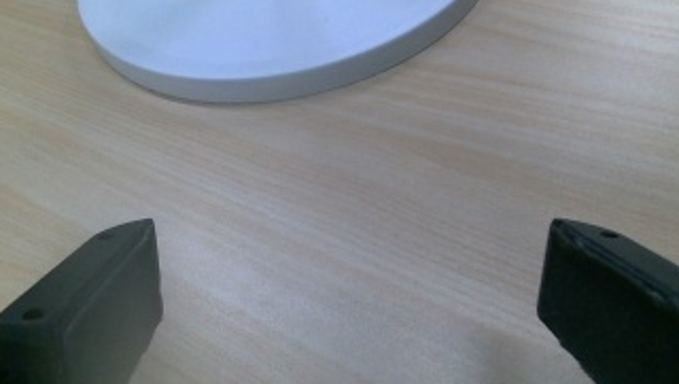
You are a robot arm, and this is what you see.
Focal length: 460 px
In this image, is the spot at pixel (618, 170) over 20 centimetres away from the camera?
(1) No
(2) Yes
1
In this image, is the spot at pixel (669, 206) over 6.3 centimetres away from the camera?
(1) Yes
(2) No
1
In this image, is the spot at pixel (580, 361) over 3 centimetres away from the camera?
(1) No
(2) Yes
2
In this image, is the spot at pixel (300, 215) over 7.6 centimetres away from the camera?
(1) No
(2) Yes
2
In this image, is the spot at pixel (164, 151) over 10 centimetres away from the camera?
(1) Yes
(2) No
1
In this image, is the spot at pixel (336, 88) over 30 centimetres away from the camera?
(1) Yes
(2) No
2
